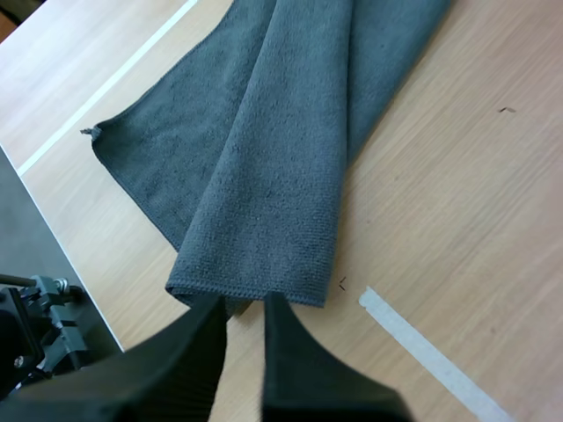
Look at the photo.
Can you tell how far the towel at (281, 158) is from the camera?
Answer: roughly 9.0 in
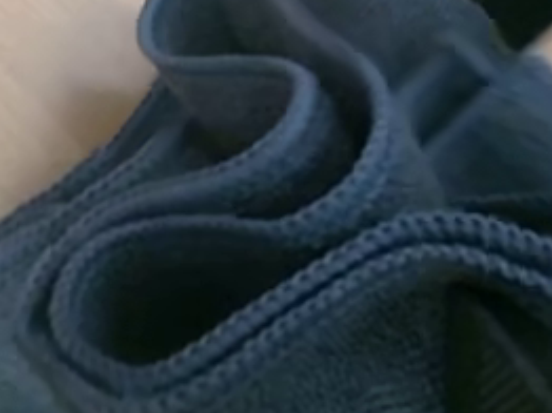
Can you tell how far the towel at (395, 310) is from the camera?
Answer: roughly 4.6 in
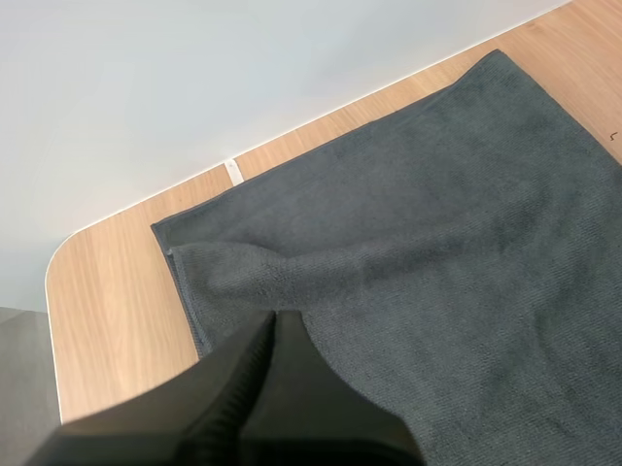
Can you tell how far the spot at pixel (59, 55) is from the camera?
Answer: roughly 9.2 in
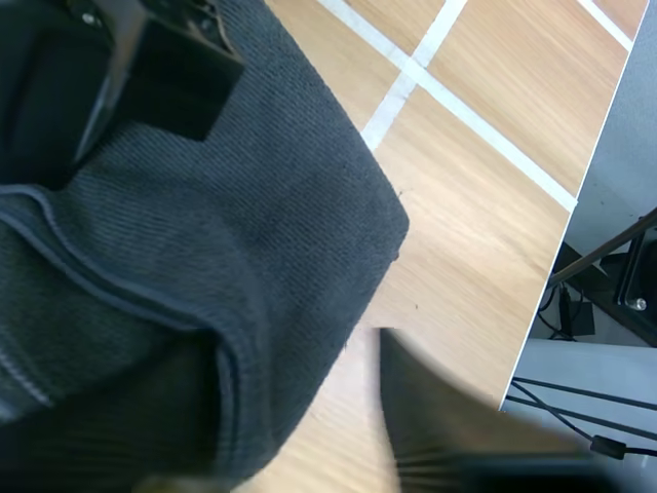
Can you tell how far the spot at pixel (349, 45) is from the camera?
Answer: roughly 8.9 in
